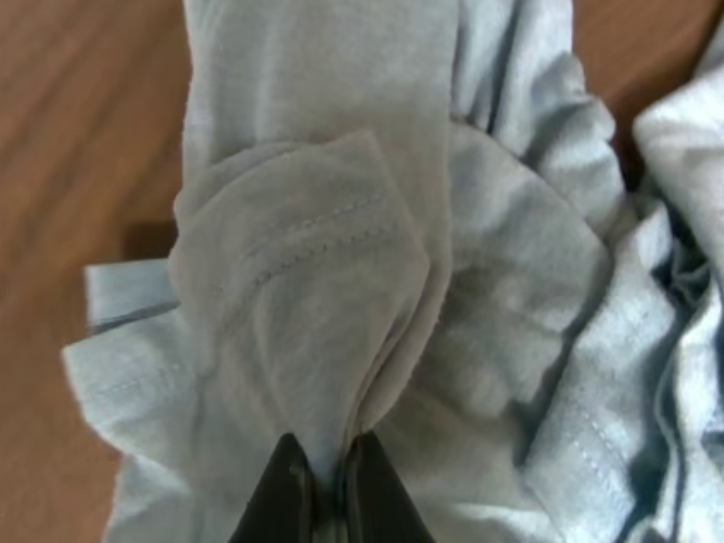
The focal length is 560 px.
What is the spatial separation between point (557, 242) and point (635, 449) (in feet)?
0.192

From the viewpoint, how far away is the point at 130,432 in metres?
0.153

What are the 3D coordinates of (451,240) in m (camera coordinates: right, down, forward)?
(0.024, -0.009, 0.156)

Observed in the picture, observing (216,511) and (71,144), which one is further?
(71,144)

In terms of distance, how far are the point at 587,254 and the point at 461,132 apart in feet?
0.157

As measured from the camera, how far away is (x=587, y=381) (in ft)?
0.498

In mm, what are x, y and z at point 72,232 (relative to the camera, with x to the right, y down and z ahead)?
(-90, -12, 166)

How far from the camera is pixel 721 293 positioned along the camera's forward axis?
15.0 centimetres

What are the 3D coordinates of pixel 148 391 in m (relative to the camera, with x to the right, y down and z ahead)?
(-0.061, 0.034, 0.154)

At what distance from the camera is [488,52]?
165 mm

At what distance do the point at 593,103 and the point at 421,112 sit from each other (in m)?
0.049

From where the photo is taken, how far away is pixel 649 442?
0.152 meters

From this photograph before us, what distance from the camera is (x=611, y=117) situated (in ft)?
0.532

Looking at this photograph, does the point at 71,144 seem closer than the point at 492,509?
No

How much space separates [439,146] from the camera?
0.154 meters

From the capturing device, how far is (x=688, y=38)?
167 mm

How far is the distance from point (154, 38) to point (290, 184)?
0.253 ft

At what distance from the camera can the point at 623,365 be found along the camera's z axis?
0.153m

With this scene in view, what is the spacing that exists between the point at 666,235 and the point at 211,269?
12.3 centimetres

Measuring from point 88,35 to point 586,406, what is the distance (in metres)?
0.187
